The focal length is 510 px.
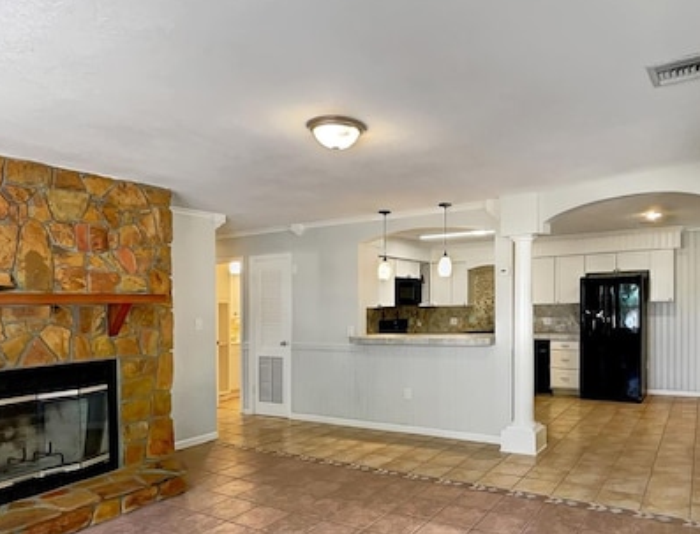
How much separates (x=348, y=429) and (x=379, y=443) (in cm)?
76

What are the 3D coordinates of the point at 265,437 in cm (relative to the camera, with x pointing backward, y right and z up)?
(-546, -86, -184)

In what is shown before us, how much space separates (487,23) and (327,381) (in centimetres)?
492

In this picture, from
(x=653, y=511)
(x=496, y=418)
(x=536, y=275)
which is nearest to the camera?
(x=653, y=511)

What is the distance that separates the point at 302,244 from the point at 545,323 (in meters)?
4.18

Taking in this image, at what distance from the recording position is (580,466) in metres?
3.93

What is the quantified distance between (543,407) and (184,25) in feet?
20.0

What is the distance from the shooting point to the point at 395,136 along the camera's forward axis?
306 centimetres

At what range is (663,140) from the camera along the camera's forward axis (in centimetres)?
292

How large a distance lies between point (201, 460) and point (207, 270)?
1.92 metres

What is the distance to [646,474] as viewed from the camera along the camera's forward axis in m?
3.62

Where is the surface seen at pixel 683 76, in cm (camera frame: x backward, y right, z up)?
(-212, 149, 85)

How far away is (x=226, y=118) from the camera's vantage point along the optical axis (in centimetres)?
292

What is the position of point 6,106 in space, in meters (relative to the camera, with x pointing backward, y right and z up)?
(-2.92, -1.68, 0.78)

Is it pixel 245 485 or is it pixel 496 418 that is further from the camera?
pixel 496 418

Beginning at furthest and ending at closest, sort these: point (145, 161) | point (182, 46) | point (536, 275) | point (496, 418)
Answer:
point (536, 275)
point (496, 418)
point (145, 161)
point (182, 46)

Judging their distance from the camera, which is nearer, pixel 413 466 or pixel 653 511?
pixel 653 511

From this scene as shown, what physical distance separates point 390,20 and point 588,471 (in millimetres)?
3659

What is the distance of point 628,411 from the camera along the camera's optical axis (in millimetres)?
5868

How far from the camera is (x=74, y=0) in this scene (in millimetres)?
1920

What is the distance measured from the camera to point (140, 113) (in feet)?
9.60

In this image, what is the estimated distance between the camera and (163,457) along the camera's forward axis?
14.6ft

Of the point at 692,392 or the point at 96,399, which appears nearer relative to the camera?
the point at 96,399
